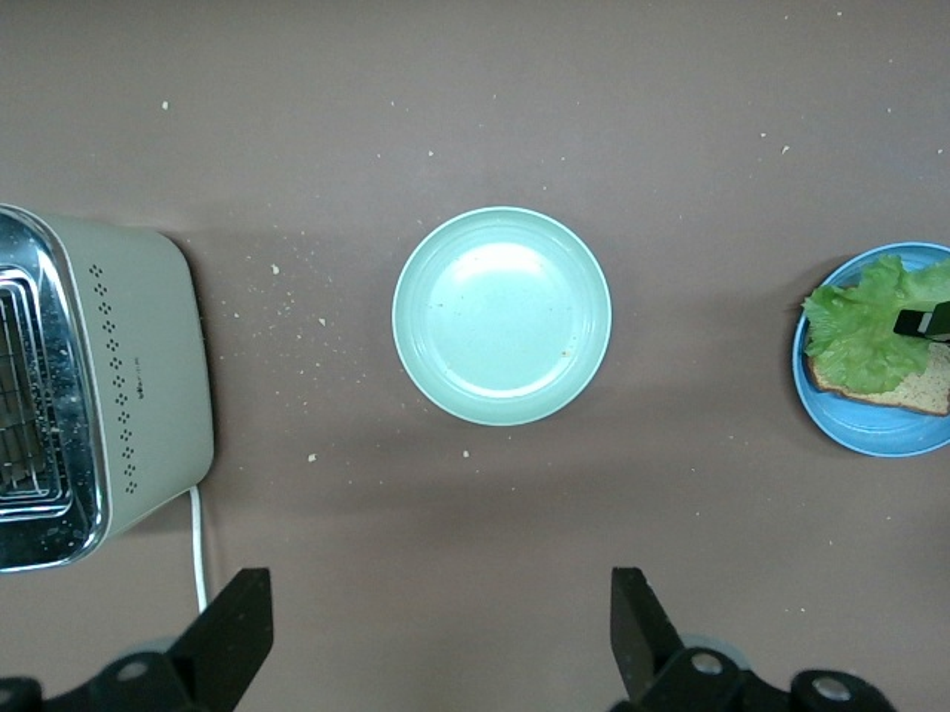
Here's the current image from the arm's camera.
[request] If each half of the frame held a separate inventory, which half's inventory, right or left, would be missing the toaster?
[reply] right
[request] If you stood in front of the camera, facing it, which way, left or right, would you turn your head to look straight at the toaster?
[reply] right
